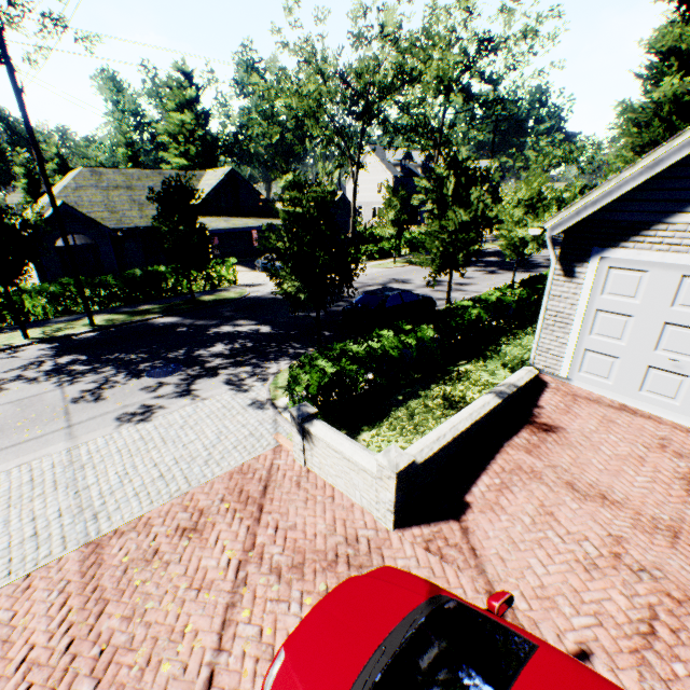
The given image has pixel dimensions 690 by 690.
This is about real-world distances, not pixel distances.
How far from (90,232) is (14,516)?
23985 millimetres

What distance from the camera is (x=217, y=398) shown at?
10.3m

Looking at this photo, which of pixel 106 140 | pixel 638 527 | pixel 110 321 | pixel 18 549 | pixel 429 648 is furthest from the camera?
pixel 106 140

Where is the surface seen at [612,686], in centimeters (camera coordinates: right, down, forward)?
(170, 217, 219)

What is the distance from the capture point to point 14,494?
700cm

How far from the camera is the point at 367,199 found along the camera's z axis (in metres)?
54.6

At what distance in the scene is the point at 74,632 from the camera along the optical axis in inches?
181

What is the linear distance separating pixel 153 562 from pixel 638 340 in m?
9.82

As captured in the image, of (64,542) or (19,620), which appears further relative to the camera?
(64,542)

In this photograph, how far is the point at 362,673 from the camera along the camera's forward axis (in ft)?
9.43

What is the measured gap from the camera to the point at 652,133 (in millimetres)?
15828

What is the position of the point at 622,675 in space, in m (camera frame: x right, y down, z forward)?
(2.74, 3.26, 3.40)

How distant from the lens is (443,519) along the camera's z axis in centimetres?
556

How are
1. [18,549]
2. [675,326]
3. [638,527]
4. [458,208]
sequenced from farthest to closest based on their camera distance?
[458,208] > [675,326] > [18,549] > [638,527]

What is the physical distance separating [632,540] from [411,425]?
431 cm

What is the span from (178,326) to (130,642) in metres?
13.7

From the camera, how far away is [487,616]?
9.64 feet

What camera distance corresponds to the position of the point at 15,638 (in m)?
4.60

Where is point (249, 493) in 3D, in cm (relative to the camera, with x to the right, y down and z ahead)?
(-189, 294, 684)

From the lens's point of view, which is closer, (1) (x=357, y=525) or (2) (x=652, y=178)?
(1) (x=357, y=525)

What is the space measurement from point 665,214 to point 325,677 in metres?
8.48

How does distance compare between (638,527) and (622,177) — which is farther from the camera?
(622,177)

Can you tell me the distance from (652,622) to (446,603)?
2.46 meters
